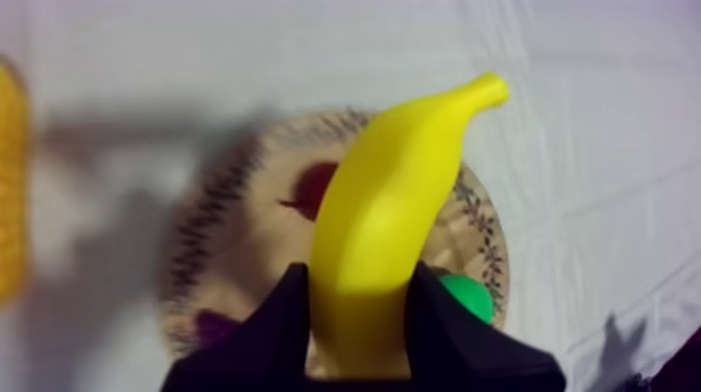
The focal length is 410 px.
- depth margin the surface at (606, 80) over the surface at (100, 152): 176 mm
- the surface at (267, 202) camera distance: 319 mm
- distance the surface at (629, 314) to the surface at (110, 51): 694 mm
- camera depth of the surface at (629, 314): 459 mm
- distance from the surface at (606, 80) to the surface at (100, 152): 599 mm
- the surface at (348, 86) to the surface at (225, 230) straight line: 162 mm
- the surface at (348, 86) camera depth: 346 mm
